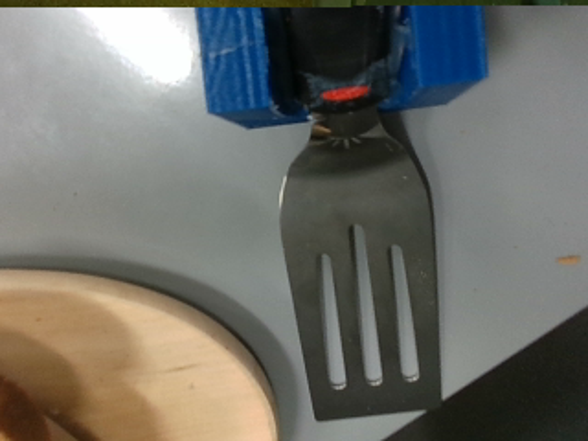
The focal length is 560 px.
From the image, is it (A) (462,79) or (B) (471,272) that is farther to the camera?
(B) (471,272)

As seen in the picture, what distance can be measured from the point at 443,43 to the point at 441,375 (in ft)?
0.391

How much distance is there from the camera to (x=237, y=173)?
157 mm

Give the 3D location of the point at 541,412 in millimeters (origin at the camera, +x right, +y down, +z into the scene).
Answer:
(79, 65, 188)

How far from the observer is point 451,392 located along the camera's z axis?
185 millimetres

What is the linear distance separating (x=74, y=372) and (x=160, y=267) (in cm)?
3.8

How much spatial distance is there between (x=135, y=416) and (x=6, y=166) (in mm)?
81

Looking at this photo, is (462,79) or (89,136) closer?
(462,79)

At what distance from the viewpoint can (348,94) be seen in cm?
11.2

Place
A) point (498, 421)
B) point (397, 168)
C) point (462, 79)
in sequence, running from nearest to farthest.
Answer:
point (462, 79)
point (397, 168)
point (498, 421)

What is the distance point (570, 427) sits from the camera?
192 mm

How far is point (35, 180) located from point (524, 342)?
0.505 ft

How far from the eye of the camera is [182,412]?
0.545 ft

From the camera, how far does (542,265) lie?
0.166 meters

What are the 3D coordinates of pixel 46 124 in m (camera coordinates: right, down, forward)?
(-0.070, -0.026, 0.154)

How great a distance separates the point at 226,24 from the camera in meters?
0.099

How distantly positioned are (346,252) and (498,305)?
0.051 metres

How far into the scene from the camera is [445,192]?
15.8 centimetres

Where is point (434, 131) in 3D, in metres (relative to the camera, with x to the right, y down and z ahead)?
(0.035, -0.023, 0.151)

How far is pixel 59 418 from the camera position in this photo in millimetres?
168

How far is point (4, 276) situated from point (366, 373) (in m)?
0.111

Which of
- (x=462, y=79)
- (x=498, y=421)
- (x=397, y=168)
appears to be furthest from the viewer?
(x=498, y=421)
